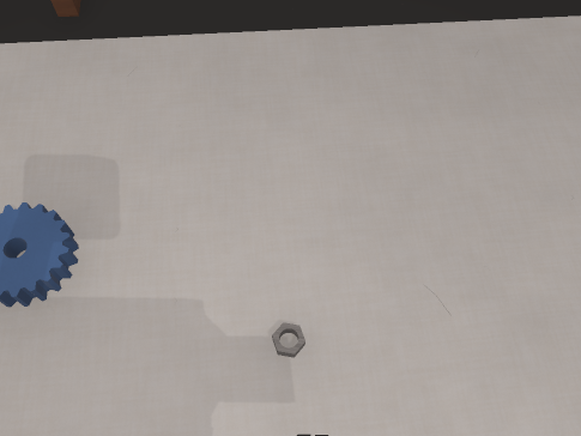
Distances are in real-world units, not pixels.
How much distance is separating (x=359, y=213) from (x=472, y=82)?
11.3 cm

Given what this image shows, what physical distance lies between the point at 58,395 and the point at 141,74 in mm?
176

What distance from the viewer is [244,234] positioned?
26.3cm

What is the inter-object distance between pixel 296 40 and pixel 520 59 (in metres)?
0.135

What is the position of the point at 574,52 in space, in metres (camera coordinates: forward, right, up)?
(0.325, 0.173, 0.101)

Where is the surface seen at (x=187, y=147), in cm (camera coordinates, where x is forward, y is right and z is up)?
(28.6, -5.4, 3.7)

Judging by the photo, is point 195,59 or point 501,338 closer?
point 501,338

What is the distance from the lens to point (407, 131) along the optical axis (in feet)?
0.965

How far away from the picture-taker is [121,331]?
0.787 ft

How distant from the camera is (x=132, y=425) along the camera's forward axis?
0.726ft

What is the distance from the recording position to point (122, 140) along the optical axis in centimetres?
28.8

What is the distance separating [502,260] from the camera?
10.18 inches

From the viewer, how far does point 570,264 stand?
0.848 feet

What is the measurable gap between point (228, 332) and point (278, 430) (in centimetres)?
4.7

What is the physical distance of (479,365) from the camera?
235 millimetres

